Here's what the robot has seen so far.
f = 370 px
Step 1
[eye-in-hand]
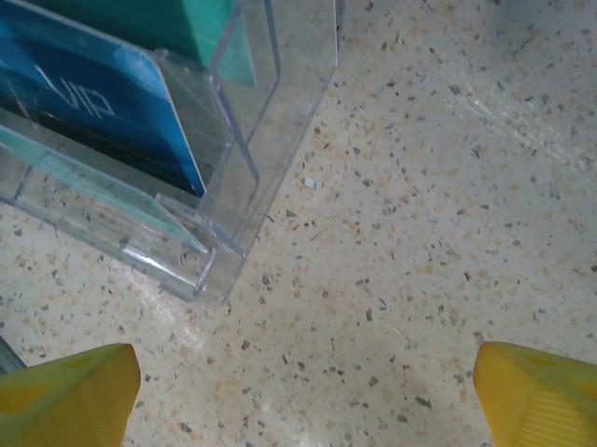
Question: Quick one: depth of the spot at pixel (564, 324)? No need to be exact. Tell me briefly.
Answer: Looks like 120 millimetres.

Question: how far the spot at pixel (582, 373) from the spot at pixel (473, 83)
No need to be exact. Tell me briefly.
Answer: It comes to 101 millimetres.

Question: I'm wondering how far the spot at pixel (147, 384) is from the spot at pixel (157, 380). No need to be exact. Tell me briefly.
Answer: ~4 millimetres

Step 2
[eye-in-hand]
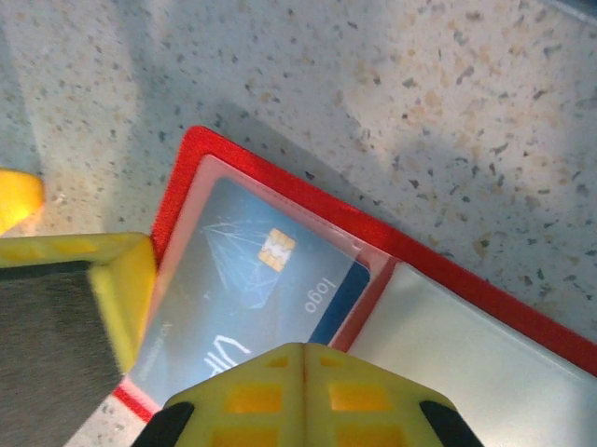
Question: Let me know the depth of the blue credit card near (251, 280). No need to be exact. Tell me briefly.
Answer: The blue credit card near (251, 280) sits about 112 millimetres away.

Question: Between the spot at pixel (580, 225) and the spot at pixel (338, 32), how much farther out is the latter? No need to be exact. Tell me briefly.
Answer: Just about 22 millimetres.

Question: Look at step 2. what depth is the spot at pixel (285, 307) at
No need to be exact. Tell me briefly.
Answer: Looks like 109 millimetres.

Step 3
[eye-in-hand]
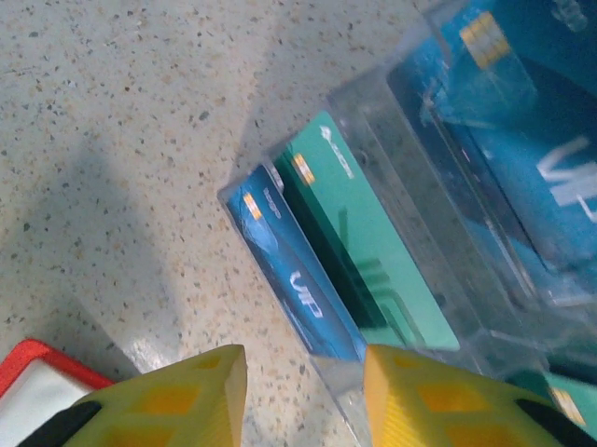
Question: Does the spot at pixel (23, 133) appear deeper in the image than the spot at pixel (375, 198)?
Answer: Yes

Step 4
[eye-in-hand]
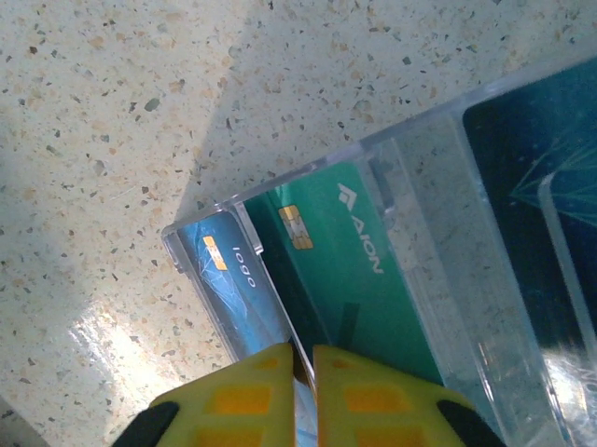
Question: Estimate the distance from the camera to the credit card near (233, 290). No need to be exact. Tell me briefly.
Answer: Close to 110 millimetres.

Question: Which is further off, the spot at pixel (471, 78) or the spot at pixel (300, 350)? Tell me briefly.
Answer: The spot at pixel (471, 78) is farther.

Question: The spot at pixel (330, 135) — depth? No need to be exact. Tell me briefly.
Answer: Roughly 133 millimetres from the viewpoint.

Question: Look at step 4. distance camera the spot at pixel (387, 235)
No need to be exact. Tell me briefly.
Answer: It's roughly 66 millimetres from the lens.

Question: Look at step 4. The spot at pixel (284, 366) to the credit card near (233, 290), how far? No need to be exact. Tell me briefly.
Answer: Roughly 38 millimetres.

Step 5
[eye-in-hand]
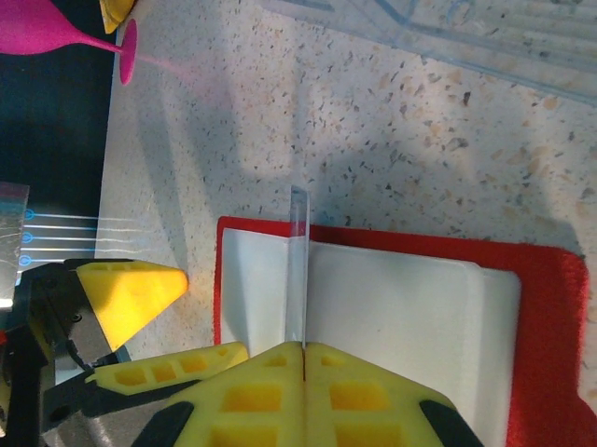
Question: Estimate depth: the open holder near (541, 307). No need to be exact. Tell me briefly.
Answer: Roughly 77 millimetres.

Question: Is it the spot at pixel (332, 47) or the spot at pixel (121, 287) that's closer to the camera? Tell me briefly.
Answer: The spot at pixel (332, 47) sits closer.

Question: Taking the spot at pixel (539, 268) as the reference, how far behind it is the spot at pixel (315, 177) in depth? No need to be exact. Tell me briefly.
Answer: Around 66 millimetres deeper.

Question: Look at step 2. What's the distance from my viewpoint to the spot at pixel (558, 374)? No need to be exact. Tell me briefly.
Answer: About 80 millimetres.

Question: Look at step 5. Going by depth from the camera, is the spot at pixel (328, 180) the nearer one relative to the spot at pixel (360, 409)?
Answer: No

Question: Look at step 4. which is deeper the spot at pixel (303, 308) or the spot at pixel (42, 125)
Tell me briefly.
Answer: The farther one is the spot at pixel (42, 125).

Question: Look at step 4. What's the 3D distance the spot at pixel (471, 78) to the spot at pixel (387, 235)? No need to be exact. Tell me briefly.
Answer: About 102 millimetres apart.

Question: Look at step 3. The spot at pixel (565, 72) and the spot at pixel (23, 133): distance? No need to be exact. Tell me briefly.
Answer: It's about 224 millimetres.

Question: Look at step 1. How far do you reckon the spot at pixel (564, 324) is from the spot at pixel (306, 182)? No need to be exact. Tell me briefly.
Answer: The distance is about 99 millimetres.

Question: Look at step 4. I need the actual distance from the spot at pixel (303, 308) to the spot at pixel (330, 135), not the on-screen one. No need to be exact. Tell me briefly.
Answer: They're about 68 millimetres apart.

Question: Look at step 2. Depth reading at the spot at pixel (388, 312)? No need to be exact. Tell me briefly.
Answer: 93 millimetres or so.

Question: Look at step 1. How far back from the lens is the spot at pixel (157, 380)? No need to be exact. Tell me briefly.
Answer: 135 millimetres.

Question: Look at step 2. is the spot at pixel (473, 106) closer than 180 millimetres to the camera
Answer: Yes

